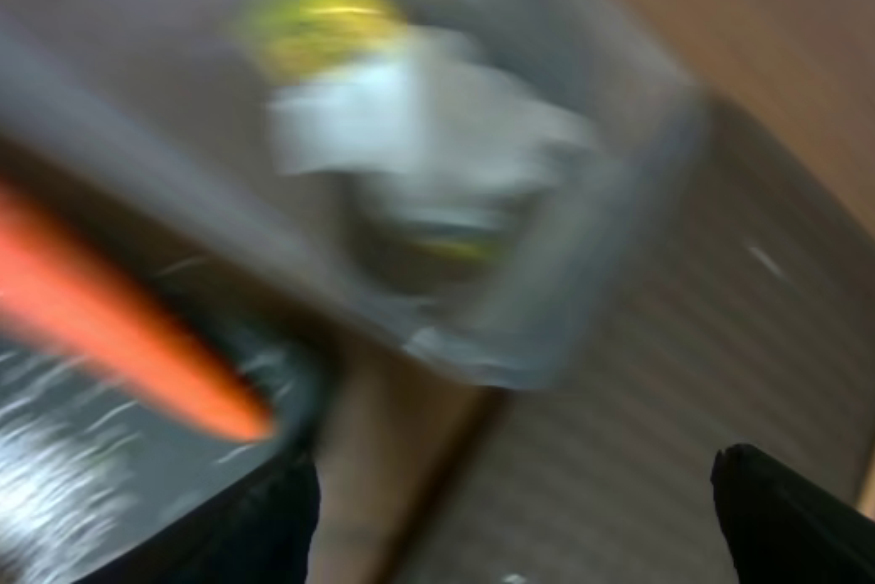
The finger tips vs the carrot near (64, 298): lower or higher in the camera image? Lower.
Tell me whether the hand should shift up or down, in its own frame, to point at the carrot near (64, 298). Down.
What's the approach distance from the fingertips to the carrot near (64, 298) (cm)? About 10.3 cm.
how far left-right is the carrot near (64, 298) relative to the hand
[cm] Left by 16.5 cm.
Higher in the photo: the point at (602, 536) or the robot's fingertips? The robot's fingertips.
